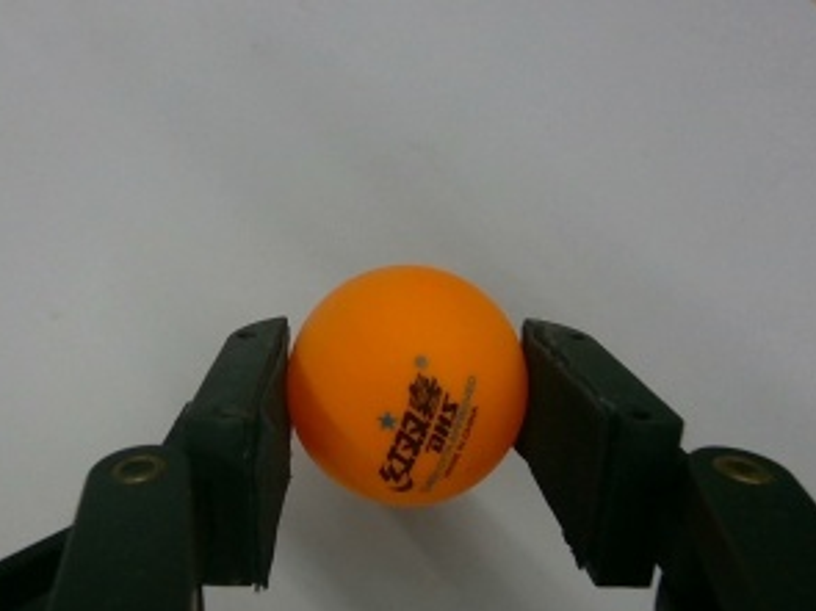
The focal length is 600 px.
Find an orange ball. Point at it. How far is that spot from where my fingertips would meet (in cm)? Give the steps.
Where the fingertips would meet: pixel (403, 365), depth ≈ 11.2 cm
Orange ball: pixel (408, 382), depth ≈ 7.3 cm
Forward = object depth - fingertip depth = 7.3 - 11.2 = -3.9 cm
Right of the fingertips ≈ -0.3 cm
Down from the fingertips ≈ 0.0 cm
Straight-line distance = √(forward² + right² + down²) = √((-3.9)² + (-0.3)² + 0.0²) = 3.9 cm
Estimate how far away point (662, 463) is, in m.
0.07
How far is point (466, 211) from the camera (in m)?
0.17
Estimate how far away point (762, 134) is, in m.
0.18
